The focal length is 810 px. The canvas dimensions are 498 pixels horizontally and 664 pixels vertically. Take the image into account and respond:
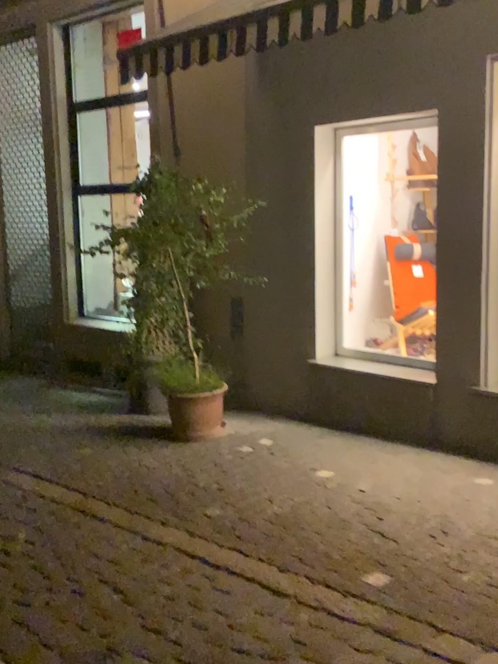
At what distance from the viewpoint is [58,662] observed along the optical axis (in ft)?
10.0

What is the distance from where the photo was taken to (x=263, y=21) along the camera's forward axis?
4.40 meters

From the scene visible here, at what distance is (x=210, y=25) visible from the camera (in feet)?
15.6

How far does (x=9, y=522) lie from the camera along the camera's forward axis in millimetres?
4513

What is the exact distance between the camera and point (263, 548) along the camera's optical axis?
402 centimetres

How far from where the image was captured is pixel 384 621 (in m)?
3.26

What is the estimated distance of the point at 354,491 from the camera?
470cm

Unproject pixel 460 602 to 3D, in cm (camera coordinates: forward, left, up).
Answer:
(337, -87, -111)

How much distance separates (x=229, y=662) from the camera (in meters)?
3.02

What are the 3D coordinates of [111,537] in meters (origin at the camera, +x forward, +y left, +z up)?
(4.28, 0.73, -1.09)

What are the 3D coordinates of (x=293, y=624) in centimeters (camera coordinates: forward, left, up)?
(329, -18, -118)

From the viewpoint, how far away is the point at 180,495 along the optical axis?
4831 mm
